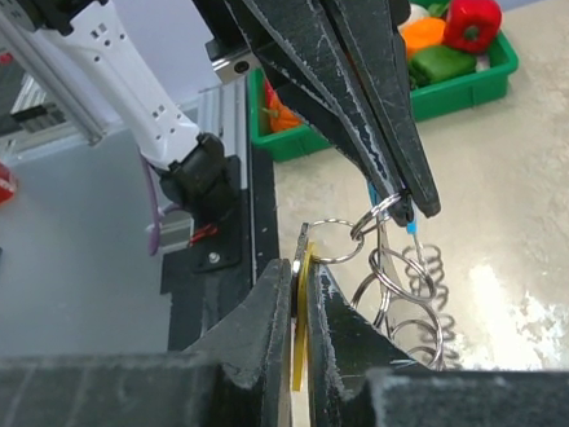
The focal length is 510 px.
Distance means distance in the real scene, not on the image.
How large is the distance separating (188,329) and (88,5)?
1.238 ft

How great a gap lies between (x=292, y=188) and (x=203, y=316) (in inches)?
8.53

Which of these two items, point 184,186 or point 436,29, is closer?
point 184,186

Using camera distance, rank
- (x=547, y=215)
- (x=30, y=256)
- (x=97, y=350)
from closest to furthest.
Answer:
1. (x=547, y=215)
2. (x=97, y=350)
3. (x=30, y=256)

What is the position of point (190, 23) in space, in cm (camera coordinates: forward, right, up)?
(83.2, -15.3, 30.9)

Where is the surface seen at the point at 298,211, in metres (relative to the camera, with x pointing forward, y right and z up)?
(0.694, 0.019, 0.003)

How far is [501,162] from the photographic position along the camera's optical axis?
24.81 inches

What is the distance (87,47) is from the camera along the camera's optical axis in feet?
1.604

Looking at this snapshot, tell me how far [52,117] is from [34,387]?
1.231 metres

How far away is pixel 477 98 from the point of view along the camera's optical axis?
685 mm

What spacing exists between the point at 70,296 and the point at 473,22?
67.0cm

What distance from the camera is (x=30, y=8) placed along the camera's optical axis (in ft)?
1.449

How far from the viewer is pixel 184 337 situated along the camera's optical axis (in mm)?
629

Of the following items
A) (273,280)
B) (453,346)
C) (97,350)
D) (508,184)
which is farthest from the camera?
(97,350)

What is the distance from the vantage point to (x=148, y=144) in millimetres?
588

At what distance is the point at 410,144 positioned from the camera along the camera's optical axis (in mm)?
140

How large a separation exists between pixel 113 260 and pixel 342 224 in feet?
1.116

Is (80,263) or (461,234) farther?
(80,263)

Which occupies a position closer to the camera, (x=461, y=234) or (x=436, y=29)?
(x=461, y=234)

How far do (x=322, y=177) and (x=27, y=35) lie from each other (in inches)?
19.93

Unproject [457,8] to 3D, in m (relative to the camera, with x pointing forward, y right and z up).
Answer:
(0.660, 0.229, 0.272)

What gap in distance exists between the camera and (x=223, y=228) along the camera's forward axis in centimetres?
70.8

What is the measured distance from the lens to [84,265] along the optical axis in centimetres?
76.3
